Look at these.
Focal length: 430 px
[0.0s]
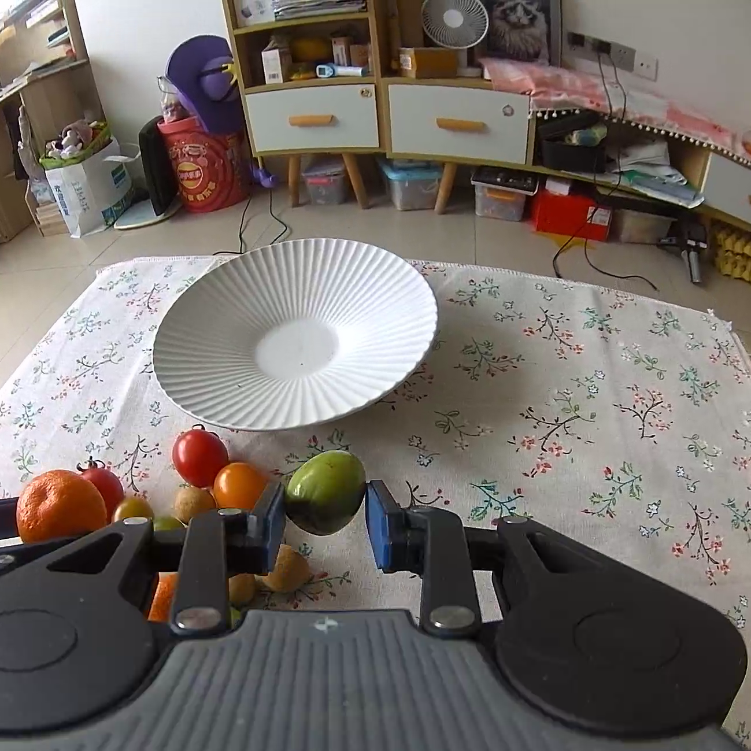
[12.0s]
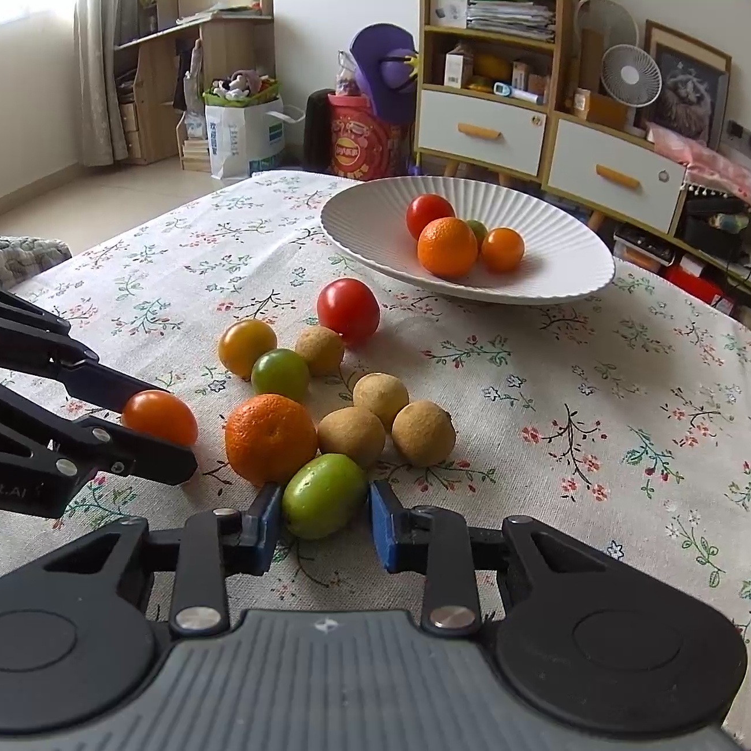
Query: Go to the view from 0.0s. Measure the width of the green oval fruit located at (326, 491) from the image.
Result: I'd estimate 25 mm.
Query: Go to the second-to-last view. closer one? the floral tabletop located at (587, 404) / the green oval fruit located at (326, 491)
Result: Pretty sure it's the green oval fruit.
